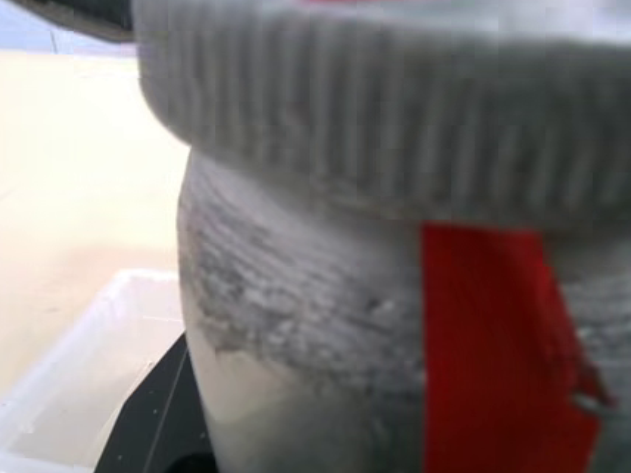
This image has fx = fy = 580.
<question>am i right that the ribbed grey lid located at column 476, row 83 is further from camera than the spot at pixel column 37, row 317
Format: JSON</question>
<answer>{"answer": false}</answer>
<question>am i right that the spot at pixel column 9, row 336 is further from camera than the spot at pixel column 297, row 193
Format: JSON</question>
<answer>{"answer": true}</answer>
<question>Estimate how far the spot at pixel column 297, row 193 lies from the spot at pixel column 308, row 68 in the physical scene. Measure in centimeters. Round it. Format: JSON</question>
<answer>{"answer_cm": 1}</answer>
<question>How much distance separates the camera from the spot at pixel column 525, row 47? Measure in centimeters. Round it. Format: JSON</question>
<answer>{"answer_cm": 4}</answer>
